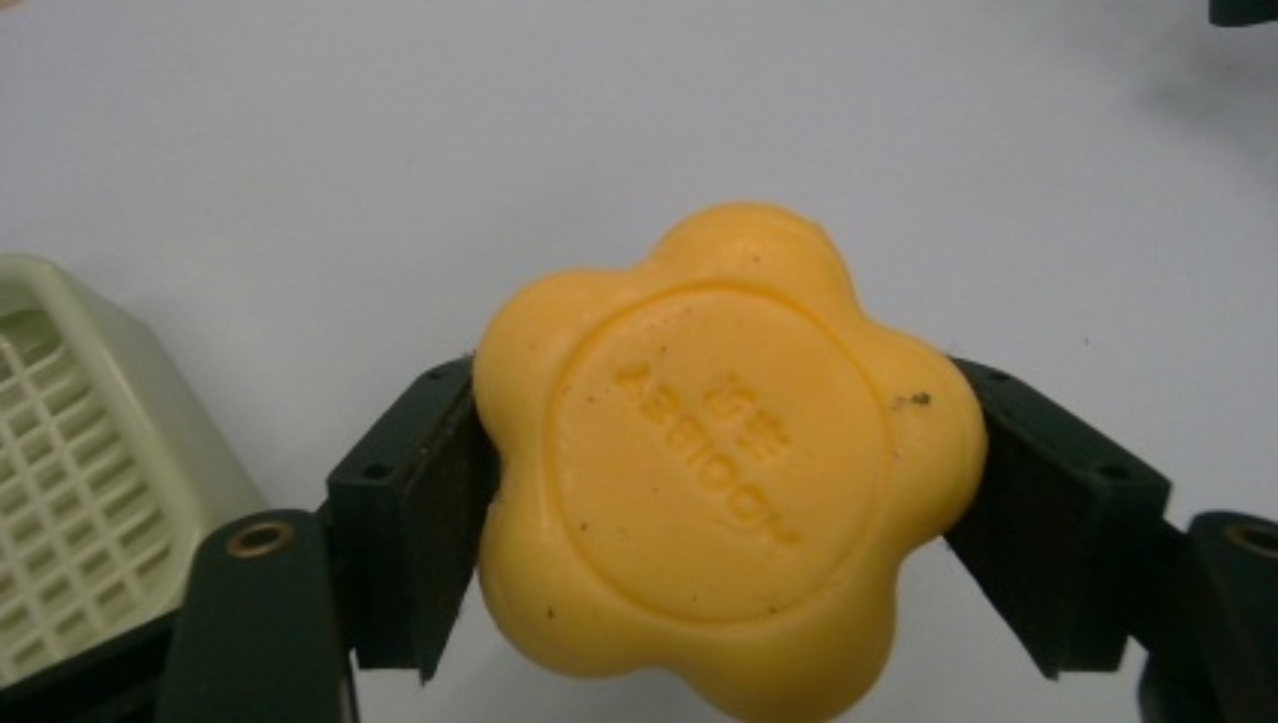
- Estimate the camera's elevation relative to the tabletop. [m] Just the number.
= 0.164
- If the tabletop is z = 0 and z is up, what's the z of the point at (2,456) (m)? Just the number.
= 0.016
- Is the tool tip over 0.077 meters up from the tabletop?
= no
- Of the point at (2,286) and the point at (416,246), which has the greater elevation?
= point at (2,286)
